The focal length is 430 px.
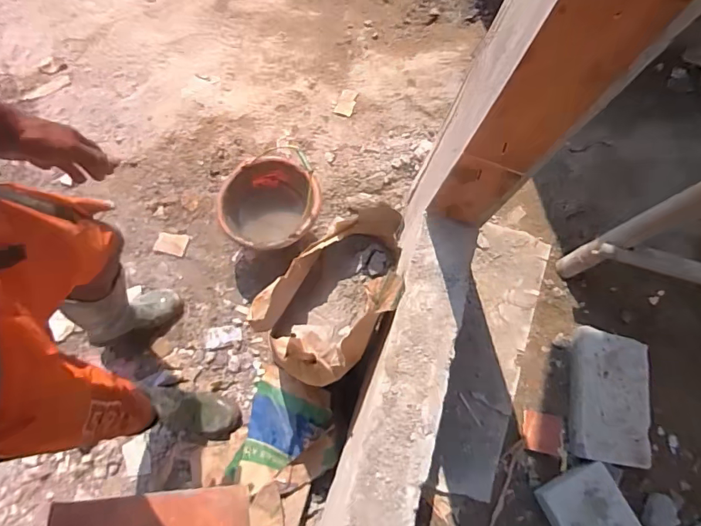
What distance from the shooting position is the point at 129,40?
1.52m

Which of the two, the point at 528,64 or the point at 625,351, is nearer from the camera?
the point at 528,64

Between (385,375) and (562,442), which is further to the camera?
(562,442)

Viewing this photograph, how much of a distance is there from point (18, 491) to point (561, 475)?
55.37 inches

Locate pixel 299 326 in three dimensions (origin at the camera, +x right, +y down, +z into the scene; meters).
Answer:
(-0.110, 0.135, 0.931)

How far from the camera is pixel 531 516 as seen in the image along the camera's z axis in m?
1.16

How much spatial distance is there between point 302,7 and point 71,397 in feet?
5.16

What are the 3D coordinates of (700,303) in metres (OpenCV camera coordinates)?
(1.054, 0.123, 1.312)

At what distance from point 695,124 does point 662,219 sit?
0.69m

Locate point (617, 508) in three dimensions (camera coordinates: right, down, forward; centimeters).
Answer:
(68.2, 62.6, 110.9)

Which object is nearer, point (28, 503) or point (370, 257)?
point (370, 257)

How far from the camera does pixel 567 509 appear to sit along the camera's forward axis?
1.09 m

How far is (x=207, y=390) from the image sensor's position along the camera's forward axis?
1238mm

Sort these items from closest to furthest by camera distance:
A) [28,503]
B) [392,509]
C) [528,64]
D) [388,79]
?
[528,64] → [392,509] → [28,503] → [388,79]

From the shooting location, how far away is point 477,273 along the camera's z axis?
4.465 feet

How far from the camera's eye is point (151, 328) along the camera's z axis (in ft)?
4.12

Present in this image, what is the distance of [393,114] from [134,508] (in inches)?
50.99

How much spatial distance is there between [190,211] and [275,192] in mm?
288

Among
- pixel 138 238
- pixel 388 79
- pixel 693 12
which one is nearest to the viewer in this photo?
pixel 693 12

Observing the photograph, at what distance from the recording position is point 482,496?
3.819ft

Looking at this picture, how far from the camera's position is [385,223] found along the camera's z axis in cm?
87.5

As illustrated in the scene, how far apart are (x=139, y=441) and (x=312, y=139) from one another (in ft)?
3.41

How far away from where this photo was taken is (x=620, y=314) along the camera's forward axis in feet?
4.24
